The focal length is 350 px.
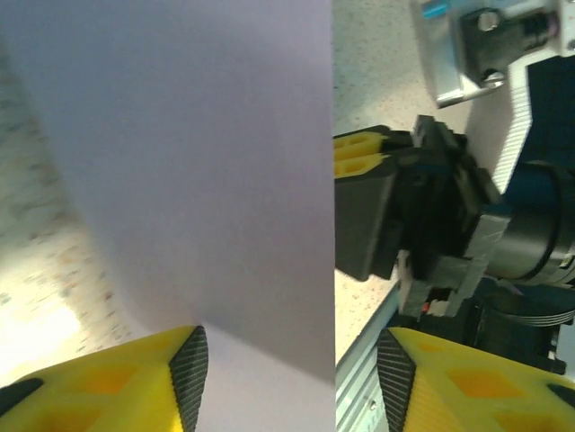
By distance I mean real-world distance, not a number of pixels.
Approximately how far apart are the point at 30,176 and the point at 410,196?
13.8 centimetres

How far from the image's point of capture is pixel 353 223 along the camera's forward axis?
15.4 cm

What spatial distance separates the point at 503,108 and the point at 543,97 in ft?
1.724

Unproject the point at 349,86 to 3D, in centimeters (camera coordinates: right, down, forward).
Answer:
(4.3, -8.9, 24.3)

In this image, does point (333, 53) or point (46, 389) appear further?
point (333, 53)

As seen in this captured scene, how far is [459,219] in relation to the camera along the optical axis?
13.8 centimetres

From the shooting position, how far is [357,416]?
358mm

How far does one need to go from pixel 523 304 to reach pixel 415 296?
0.275m

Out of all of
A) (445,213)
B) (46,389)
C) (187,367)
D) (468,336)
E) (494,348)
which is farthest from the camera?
(468,336)

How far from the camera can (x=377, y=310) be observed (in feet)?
1.172

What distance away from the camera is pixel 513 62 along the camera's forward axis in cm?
11.9

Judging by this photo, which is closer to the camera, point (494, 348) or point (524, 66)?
point (524, 66)

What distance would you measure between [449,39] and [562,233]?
0.093m

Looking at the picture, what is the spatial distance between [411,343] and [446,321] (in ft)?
1.213

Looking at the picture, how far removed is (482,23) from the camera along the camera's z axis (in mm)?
115

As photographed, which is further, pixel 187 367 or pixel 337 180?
pixel 337 180

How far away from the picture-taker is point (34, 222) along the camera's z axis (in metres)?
0.109

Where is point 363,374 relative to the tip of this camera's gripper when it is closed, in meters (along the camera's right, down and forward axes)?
(0.076, 0.128, 0.262)

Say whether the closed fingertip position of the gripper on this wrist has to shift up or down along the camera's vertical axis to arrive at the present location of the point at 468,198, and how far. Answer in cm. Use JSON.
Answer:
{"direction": "up", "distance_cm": 4.1}

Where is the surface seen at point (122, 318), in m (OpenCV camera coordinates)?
(-0.065, 0.041, 0.138)

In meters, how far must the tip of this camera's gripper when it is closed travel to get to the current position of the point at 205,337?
0.024

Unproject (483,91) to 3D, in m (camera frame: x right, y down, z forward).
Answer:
(0.073, -0.046, 0.129)

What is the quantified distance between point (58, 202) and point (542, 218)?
186 mm

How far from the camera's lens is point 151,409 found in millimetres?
63

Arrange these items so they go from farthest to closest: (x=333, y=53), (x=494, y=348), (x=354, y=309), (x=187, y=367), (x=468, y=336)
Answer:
(x=468, y=336) → (x=494, y=348) → (x=354, y=309) → (x=333, y=53) → (x=187, y=367)

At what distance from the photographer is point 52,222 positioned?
113 mm

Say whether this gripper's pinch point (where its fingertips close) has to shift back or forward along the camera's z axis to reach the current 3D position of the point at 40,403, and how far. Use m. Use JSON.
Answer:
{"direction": "back", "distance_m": 0.036}
